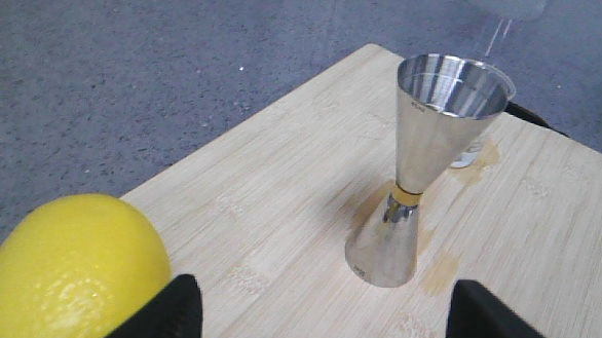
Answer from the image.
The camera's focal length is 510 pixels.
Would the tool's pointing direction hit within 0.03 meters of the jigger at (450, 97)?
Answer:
No
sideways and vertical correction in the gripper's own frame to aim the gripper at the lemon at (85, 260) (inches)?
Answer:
3.4 inches left, 0.9 inches down
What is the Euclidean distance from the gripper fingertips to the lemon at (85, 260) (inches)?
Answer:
About 4.2 inches
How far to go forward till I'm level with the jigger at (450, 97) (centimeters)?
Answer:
About 12.8 centimeters
